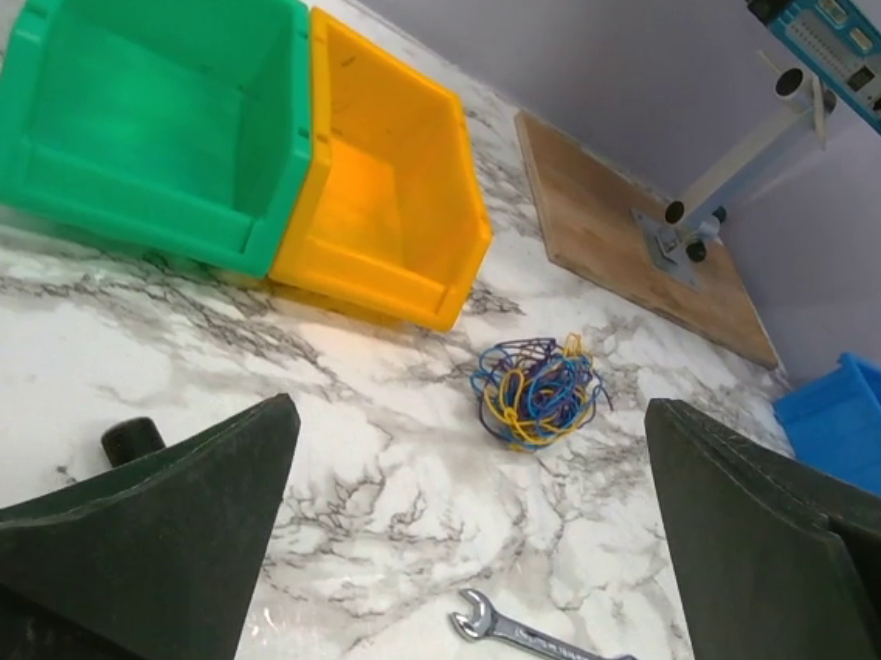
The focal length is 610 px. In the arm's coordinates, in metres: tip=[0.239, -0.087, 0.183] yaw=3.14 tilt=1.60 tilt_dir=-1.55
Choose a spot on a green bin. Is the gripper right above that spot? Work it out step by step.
Green bin: pixel (157, 75)
Going straight down, the gripper lands at: (213, 600)
Error right in the picture ≈ -0.129 m
Error up in the picture ≈ 0.279 m
Picture right, in the arm's axes = (cos(yaw), sin(yaw)) = (cos(3.14), sin(3.14)) = (-1.000, 0.002)
Picture up, in the arm's axes = (-sin(yaw), cos(yaw)) = (-0.002, -1.000)
Move = error right * picture right + error up * picture up = -0.129 * (-1.000, 0.002) + 0.279 * (-0.002, -1.000) = (0.128, -0.279) m
New position = tip + move = (0.239, -0.087) + (0.128, -0.279) = (0.367, -0.366) m
Length of the move = sqrt(0.128^2 + (-0.279)^2) = 0.307 m
Lined up (within 0.02 m)? 0.307 >= 0.02, so no
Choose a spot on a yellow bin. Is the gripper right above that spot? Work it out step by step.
Yellow bin: pixel (388, 236)
Going straight down, the gripper lands at: (213, 600)
Error right in the picture ≈ 0.041 m
Error up in the picture ≈ 0.261 m
Picture right, in the arm's axes = (cos(yaw), sin(yaw)) = (cos(3.14), sin(3.14)) = (-1.000, 0.002)
Picture up, in the arm's axes = (-sin(yaw), cos(yaw)) = (-0.002, -1.000)
Move = error right * picture right + error up * picture up = 0.041 * (-1.000, 0.002) + 0.261 * (-0.002, -1.000) = (-0.042, -0.261) m
New position = tip + move = (0.239, -0.087) + (-0.042, -0.261) = (0.197, -0.348) m
Length of the move = sqrt((-0.042)^2 + (-0.261)^2) = 0.264 m
Lined up (within 0.02 m)? 0.264 >= 0.02, so no
